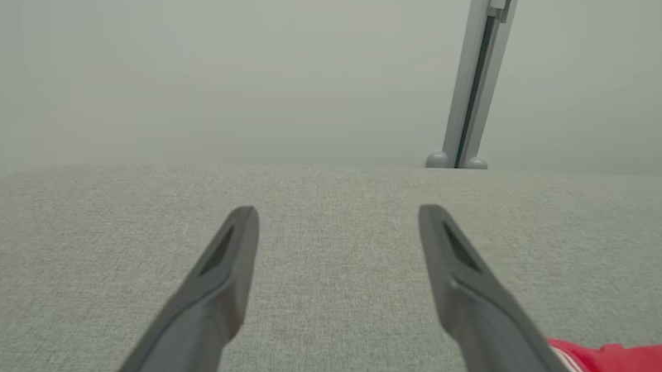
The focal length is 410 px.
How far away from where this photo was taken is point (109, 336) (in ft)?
0.718

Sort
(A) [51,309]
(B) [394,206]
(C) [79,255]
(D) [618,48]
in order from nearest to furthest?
(A) [51,309] < (C) [79,255] < (B) [394,206] < (D) [618,48]

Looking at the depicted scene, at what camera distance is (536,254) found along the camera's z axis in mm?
281

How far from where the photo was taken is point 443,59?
0.651 m

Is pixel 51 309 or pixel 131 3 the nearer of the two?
pixel 51 309

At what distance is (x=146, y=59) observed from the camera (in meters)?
0.659

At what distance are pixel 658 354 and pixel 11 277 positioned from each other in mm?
371

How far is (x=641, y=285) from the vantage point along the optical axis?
25.4cm

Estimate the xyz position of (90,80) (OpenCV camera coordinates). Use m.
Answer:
(-0.395, -0.174, 0.677)

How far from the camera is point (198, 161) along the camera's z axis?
2.458 feet

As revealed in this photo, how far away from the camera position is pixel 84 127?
0.719 m

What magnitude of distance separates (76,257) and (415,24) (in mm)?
552

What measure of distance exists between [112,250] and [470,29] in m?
0.584

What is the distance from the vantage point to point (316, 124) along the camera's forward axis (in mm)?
711

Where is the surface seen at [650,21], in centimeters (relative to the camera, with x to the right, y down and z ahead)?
(49.7, -25.8, 59.2)

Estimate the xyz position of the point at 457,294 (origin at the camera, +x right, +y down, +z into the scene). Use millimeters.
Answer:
(25, 21, 78)

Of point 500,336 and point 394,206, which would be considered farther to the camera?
point 394,206

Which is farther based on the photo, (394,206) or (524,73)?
(524,73)

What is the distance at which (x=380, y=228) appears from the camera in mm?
307

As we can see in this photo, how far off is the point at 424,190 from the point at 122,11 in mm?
549

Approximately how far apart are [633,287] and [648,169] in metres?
0.619

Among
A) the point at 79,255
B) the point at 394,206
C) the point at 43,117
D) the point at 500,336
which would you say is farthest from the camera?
the point at 43,117

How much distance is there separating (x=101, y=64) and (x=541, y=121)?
741mm
